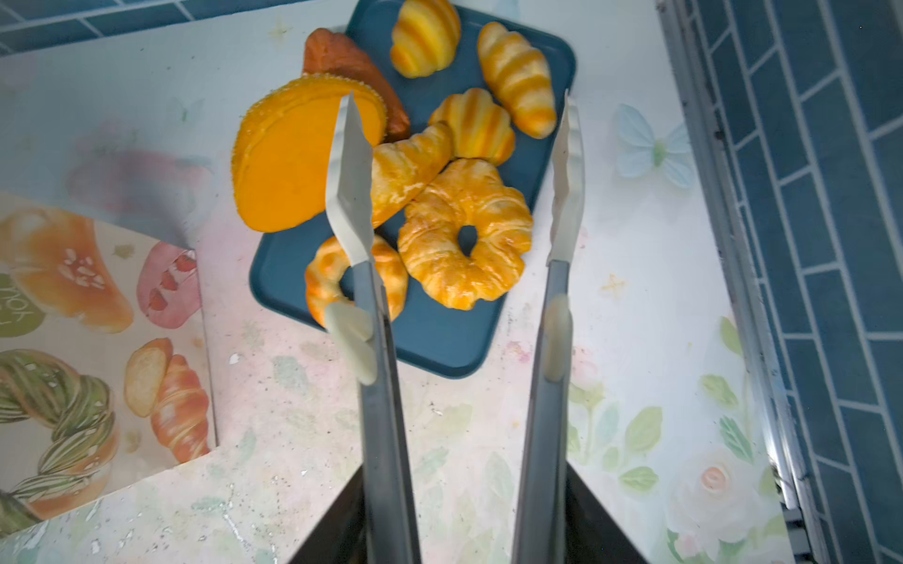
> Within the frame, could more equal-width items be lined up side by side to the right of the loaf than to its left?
yes
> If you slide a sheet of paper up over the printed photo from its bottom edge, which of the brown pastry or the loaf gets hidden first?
the loaf
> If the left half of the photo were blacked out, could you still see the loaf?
no
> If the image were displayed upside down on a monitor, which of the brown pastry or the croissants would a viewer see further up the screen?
the croissants
